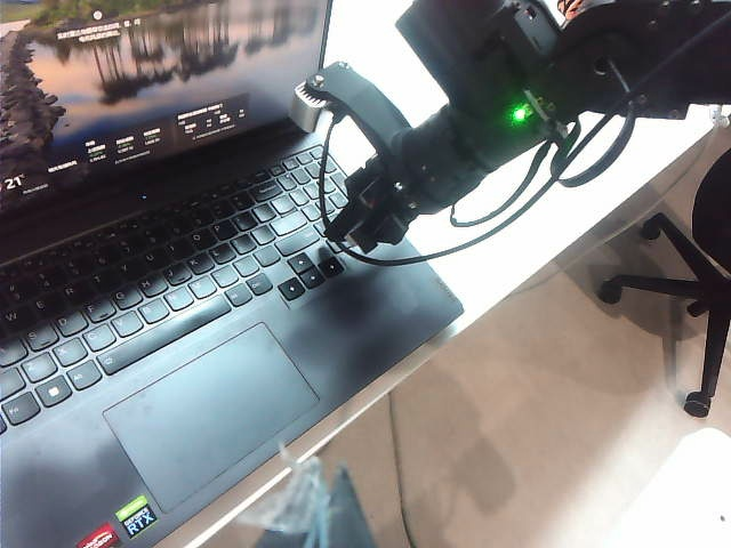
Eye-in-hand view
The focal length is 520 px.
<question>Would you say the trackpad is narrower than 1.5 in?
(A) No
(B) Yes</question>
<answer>(A) No</answer>
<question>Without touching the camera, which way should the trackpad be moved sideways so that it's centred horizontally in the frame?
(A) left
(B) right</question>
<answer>(B) right</answer>
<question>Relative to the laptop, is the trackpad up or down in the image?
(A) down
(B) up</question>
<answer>(A) down</answer>
